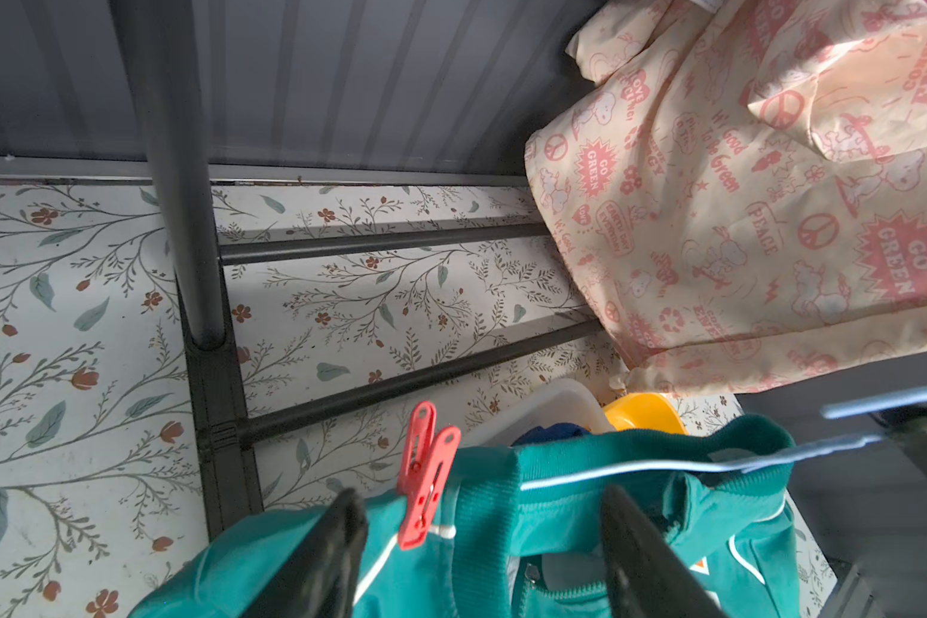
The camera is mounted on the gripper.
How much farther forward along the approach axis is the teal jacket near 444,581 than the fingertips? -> About 1.5in.
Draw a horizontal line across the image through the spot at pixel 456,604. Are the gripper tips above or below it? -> Above.
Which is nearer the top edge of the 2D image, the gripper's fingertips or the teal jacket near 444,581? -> The gripper's fingertips.
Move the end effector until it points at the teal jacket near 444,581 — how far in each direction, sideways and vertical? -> Left: 0.6in, down: 4.0in.
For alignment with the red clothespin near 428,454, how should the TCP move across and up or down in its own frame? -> Left: 0.8in, down: 2.1in.
